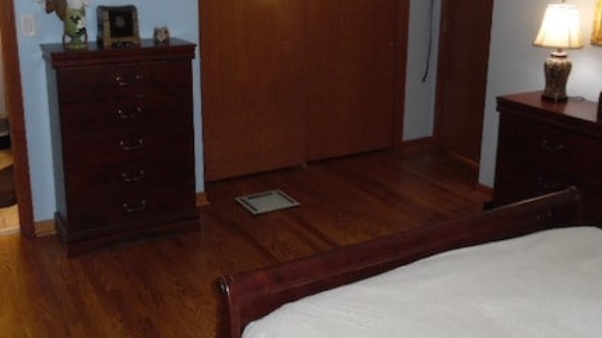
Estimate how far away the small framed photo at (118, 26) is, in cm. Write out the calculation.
Edge pixels: (96, 26), (138, 26)
True span ≈ 22.7 cm
Span in the image = 138 - 96 = 42 px
Focal length ≈ 600 px
Distance from the camera = focal length × true span / span in the image = 600 × 22.7 / 42 = 324.3 cm
